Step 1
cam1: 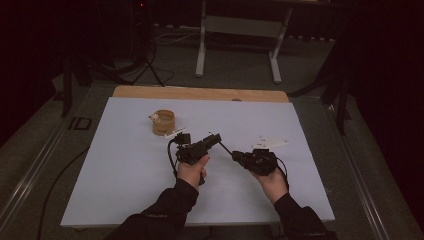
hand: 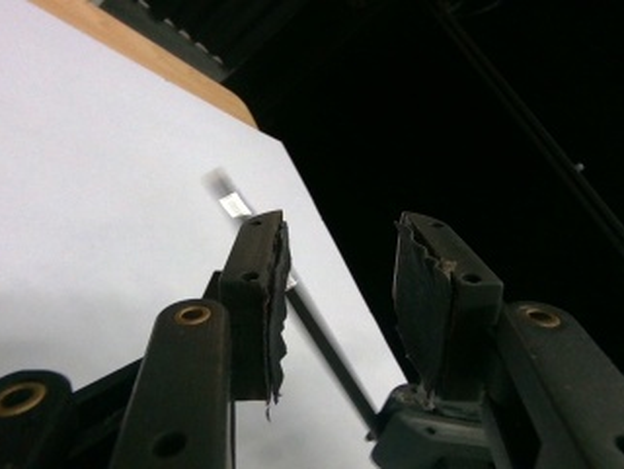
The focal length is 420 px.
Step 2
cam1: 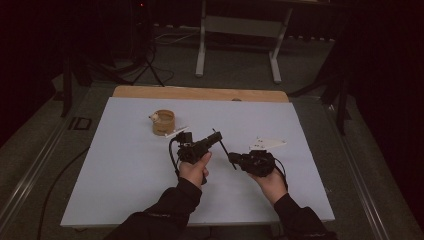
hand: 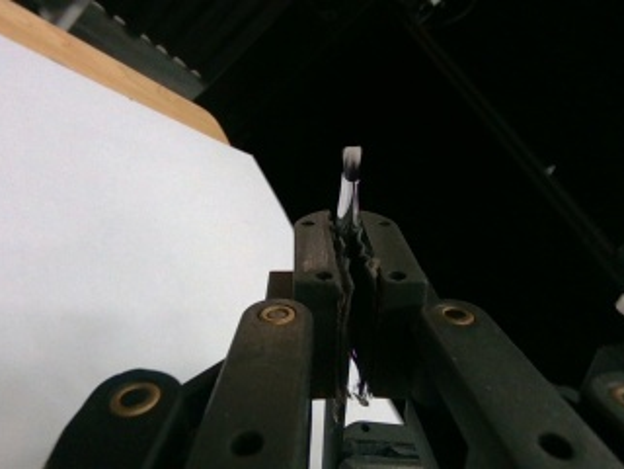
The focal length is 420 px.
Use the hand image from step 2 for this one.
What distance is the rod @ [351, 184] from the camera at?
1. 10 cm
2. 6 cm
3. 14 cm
1
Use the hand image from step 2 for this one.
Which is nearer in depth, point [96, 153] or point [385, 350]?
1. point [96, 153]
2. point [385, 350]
2
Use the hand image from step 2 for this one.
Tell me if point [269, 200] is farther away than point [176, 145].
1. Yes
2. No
1
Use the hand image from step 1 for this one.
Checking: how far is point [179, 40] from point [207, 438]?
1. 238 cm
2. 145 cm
1
